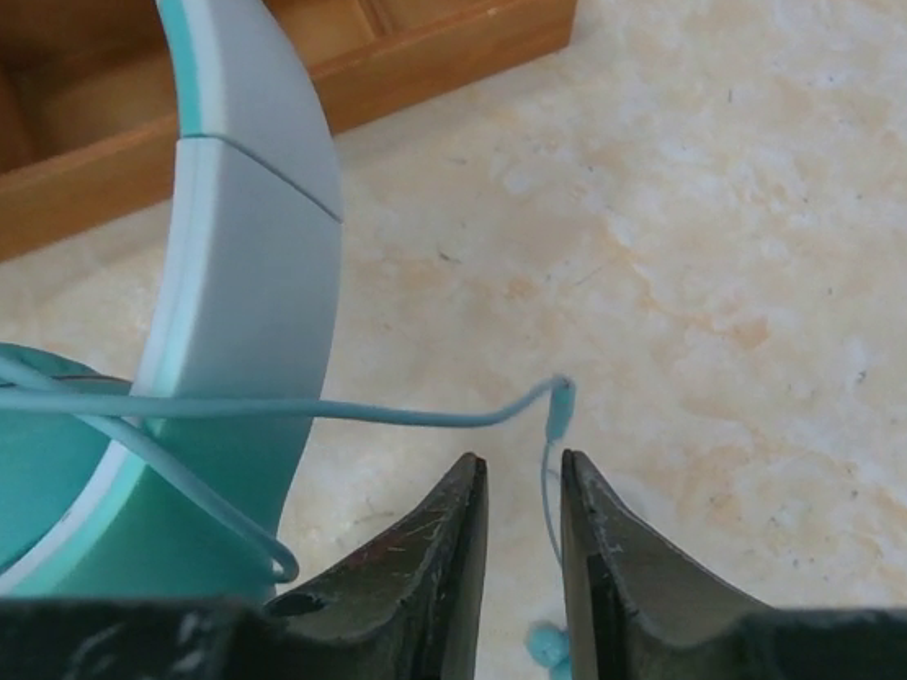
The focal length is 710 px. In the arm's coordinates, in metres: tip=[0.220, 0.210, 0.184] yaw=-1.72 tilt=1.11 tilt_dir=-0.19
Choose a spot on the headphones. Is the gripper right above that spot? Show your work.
Headphones: pixel (67, 512)
Going straight down, the gripper lands at: (498, 507)
Gap right in the picture ≈ -0.053 m
Gap up in the picture ≈ -0.012 m
Picture right, in the arm's axes = (cos(yaw), sin(yaw)) = (cos(-1.72), sin(-1.72)) = (-0.149, -0.989)
Picture up, in the arm's axes = (-sin(yaw), cos(yaw)) = (0.989, -0.149)
Move = gap right × picture right + gap up × picture up = -0.053 × (-0.149, -0.989) + (-0.012) × (0.989, -0.149) = (-0.004, 0.054) m
New position = tip + move = (0.220, 0.210) + (-0.004, 0.054) = (0.216, 0.264) m
Distance to move = √((-0.004)² + 0.054²) = 0.054 m
Lined up (within 0.02 m)? 0.054 ≥ 0.02, so no
